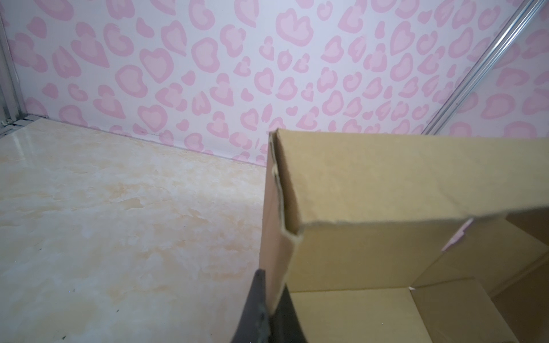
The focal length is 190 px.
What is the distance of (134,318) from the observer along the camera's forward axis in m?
0.24

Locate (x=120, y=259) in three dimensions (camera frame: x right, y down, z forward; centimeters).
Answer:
(-21.9, 12.4, 28.6)

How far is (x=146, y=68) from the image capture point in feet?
1.55

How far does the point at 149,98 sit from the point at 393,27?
0.68 meters

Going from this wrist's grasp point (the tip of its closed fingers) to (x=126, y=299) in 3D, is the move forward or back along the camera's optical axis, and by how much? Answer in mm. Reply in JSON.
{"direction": "forward", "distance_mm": 160}

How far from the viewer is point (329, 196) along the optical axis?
0.06 metres

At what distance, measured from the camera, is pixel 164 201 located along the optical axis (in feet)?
1.30

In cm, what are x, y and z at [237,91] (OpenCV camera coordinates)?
(-8.4, -20.9, 53.7)

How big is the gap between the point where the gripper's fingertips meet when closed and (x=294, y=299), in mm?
94

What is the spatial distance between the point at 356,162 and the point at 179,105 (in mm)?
558

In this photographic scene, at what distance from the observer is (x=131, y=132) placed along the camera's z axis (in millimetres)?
540

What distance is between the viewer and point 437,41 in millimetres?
563

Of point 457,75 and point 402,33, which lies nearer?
point 402,33

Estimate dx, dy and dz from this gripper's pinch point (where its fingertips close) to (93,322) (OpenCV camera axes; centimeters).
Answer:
(-20.5, 11.6, 13.2)

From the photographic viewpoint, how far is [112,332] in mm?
226

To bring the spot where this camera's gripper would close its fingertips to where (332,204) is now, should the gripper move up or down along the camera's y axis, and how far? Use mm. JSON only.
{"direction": "up", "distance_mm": 41}

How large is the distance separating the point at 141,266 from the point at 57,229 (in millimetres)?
137

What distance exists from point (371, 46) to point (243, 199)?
532 mm

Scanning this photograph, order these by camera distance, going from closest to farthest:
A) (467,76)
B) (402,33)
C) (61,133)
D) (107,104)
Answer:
1. (61,133)
2. (107,104)
3. (402,33)
4. (467,76)

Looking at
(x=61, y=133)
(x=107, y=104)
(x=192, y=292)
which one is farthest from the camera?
(x=107, y=104)

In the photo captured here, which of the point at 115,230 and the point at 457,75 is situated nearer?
the point at 115,230

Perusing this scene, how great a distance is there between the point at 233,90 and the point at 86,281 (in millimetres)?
469

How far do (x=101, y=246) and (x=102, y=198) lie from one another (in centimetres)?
9.9

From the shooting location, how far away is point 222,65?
19.60 inches

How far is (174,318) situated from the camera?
256 mm

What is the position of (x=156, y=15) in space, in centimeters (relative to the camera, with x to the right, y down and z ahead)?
(-24.5, -32.4, 42.4)
